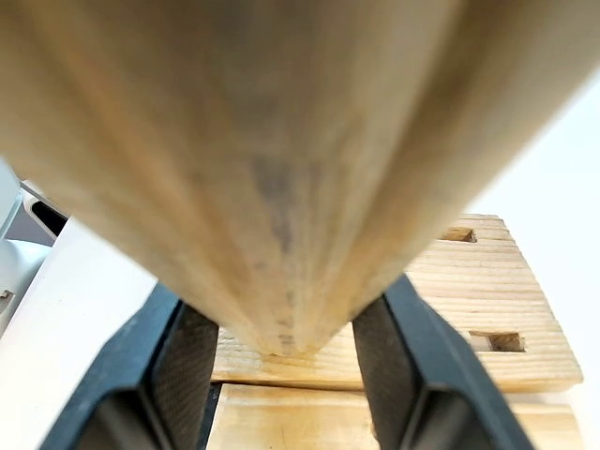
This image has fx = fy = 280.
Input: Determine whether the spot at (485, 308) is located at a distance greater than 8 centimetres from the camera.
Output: yes
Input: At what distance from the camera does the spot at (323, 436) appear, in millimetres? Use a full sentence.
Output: The camera is separated from the spot at (323, 436) by 113 millimetres.
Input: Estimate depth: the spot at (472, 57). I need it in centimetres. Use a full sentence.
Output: The estimated depth of the spot at (472, 57) from the camera is 3.3 centimetres.
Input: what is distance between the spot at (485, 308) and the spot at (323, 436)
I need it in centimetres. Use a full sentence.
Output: Going straight from the spot at (485, 308) to the spot at (323, 436) covers 9.4 centimetres.
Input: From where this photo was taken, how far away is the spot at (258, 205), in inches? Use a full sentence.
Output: The estimated depth of the spot at (258, 205) from the camera is 1.7 inches.
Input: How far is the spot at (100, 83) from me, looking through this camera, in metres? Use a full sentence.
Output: The range from the camera to the spot at (100, 83) is 0.033 metres.
